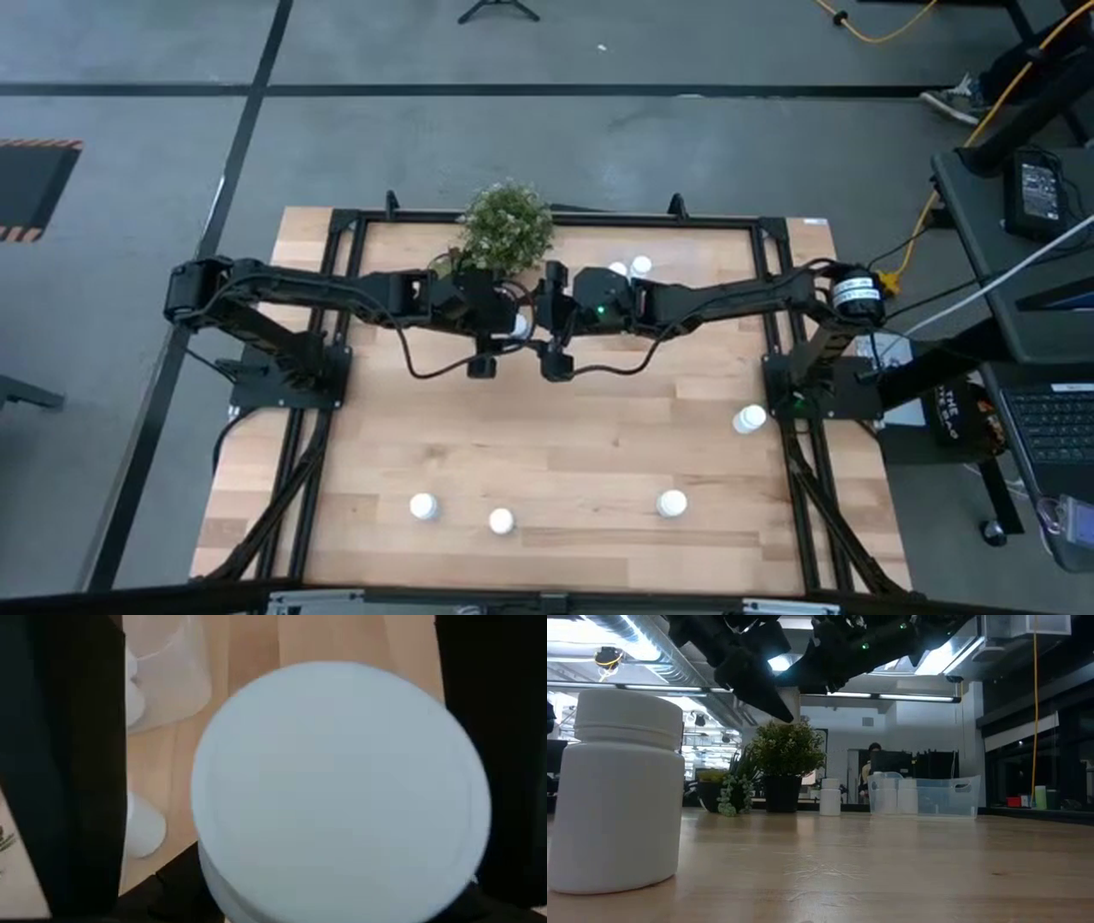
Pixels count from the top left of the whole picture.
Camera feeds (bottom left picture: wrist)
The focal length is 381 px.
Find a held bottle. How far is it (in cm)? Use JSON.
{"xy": [340, 805], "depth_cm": 5.5}
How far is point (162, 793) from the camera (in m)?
0.299
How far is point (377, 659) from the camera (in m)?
0.304
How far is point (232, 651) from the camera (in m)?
0.347
